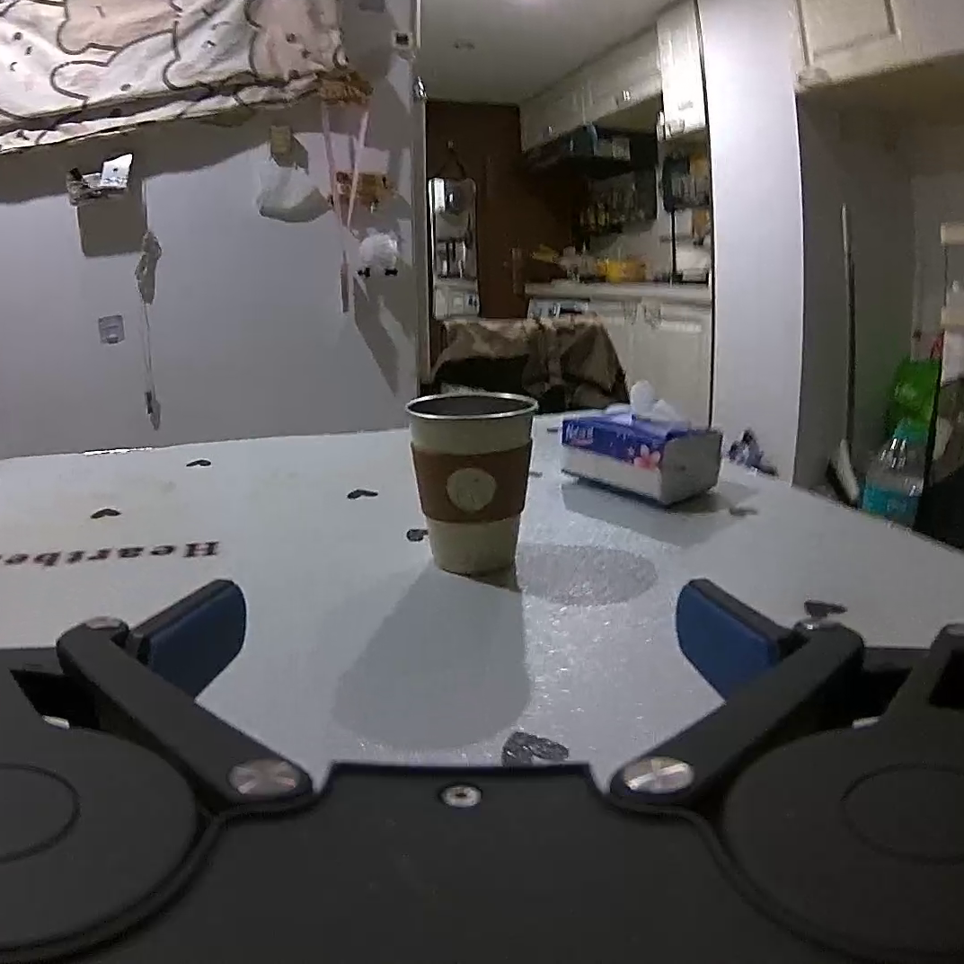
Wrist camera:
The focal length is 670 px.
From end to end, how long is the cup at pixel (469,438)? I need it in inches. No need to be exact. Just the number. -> 5
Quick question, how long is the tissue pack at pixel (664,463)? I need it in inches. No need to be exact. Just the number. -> 6
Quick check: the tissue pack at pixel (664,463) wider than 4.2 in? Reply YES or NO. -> NO.
